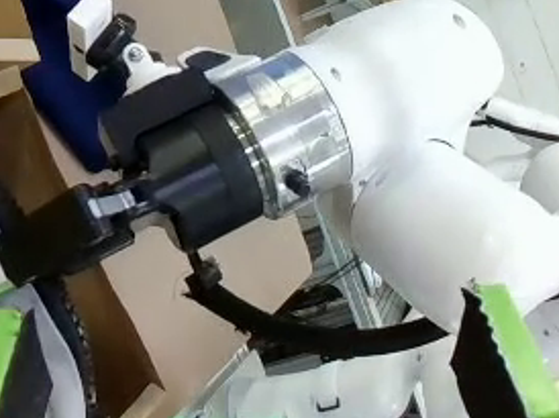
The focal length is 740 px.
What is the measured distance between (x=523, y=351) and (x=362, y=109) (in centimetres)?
30.1

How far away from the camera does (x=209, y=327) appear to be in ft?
2.674

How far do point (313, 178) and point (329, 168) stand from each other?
1.1 cm

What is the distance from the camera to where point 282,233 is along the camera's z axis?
1134 millimetres

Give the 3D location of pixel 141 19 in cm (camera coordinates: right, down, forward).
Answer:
(-17.1, -23.6, 89.2)

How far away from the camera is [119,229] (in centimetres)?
35.5

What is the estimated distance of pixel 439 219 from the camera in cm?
40.9

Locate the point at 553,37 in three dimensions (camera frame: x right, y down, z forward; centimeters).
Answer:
(124.9, -74.2, 312.7)

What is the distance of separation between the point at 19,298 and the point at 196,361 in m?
0.405

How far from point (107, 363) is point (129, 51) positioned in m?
0.229

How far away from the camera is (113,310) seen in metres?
0.503

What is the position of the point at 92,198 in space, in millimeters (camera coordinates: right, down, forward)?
(-88, -4, 343)

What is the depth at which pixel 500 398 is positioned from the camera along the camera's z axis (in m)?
0.116

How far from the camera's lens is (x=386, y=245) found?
1.413 feet

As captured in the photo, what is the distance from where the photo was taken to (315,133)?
0.397 metres

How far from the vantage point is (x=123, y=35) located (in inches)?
16.33
